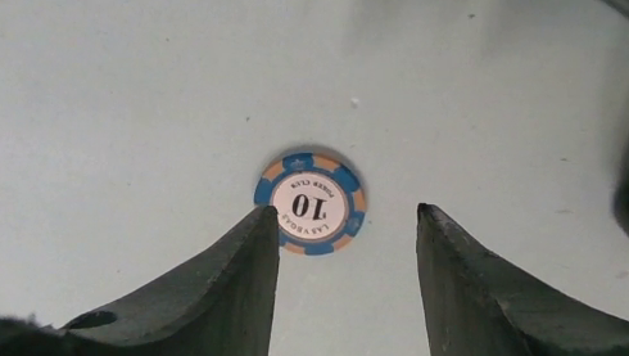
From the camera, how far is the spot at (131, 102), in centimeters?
19.3 cm.

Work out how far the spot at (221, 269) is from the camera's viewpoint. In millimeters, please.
99 mm.

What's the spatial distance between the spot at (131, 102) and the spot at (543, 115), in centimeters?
13.9 cm.

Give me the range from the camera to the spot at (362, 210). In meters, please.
0.198 m.

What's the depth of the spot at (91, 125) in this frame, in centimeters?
19.9 cm.

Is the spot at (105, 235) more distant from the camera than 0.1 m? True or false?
True.

